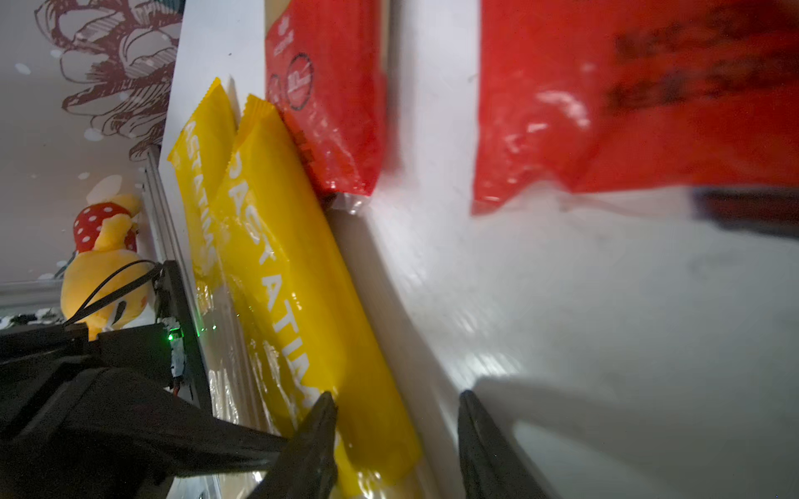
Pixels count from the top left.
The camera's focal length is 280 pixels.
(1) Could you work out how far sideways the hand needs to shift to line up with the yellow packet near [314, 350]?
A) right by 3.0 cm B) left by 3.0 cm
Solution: B
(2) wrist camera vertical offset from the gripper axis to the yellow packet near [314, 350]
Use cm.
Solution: up by 0.7 cm
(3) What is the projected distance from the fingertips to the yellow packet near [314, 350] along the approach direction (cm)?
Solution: 1.6 cm
